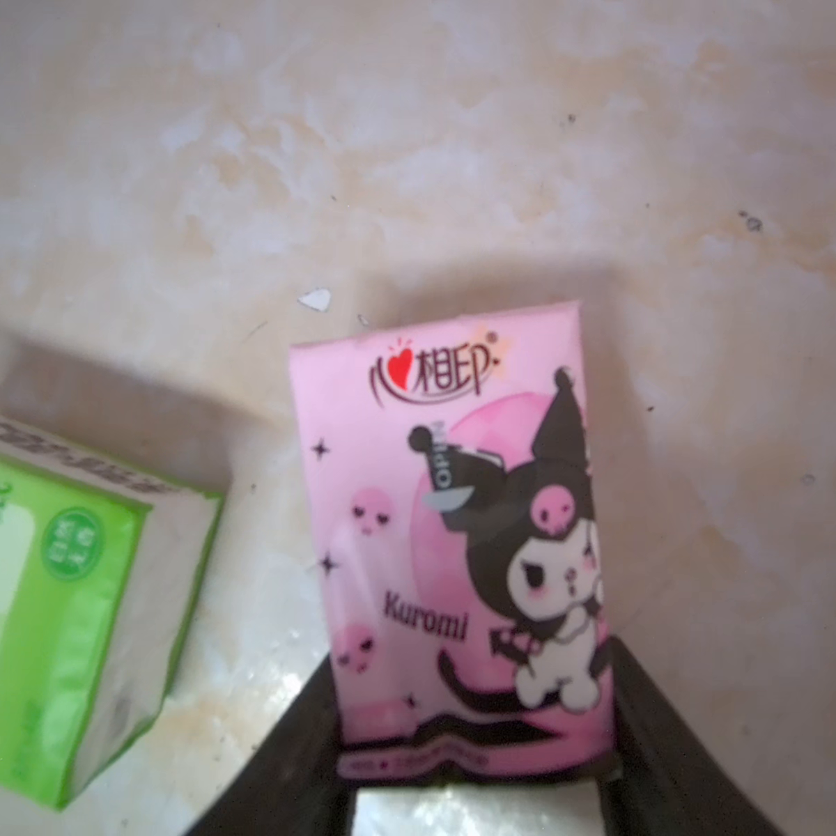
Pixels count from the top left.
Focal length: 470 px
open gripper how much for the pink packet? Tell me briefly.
The pink packet is roughly 4 cm across.

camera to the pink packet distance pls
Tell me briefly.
The z-distance from the camera to the pink packet is 7 cm.

